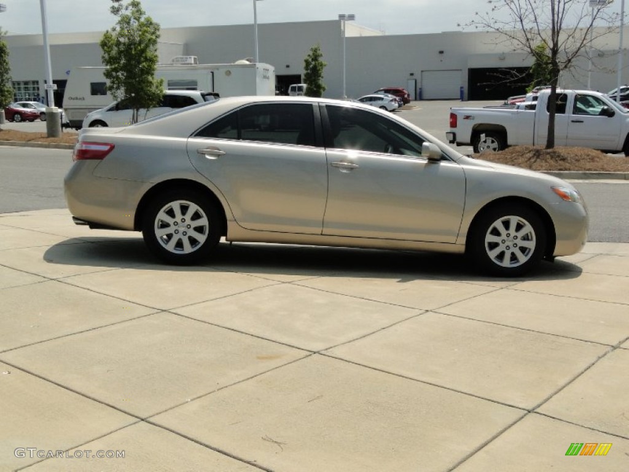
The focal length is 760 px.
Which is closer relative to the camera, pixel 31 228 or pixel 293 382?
pixel 293 382

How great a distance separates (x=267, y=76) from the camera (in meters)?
34.6

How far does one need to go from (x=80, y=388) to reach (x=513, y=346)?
8.85 ft

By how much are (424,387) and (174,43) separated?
71.2m

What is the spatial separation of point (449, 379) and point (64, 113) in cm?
3279

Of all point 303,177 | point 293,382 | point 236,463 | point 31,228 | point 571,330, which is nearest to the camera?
point 236,463

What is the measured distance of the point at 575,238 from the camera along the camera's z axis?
704cm

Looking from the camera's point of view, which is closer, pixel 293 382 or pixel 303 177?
pixel 293 382

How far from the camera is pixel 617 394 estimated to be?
4195mm

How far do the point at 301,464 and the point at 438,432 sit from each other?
2.42 ft

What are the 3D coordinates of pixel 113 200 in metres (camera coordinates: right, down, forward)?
(-1.86, -0.33, 7.02)

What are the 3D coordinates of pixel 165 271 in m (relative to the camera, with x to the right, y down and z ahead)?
(-1.34, 0.32, 6.80)

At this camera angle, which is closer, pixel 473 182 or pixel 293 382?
pixel 293 382

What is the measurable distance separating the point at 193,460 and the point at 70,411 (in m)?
0.83

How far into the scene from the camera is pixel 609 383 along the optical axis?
14.3 feet

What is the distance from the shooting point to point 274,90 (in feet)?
120

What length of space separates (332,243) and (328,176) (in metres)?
0.62

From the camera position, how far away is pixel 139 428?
3641mm

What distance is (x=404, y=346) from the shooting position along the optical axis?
16.0ft

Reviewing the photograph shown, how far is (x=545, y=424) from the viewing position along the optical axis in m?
3.79

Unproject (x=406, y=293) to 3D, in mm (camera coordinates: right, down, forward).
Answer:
(764, 478, 6309)

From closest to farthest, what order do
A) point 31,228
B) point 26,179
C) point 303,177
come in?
point 303,177 → point 31,228 → point 26,179

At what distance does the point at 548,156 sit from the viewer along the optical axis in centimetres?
1691
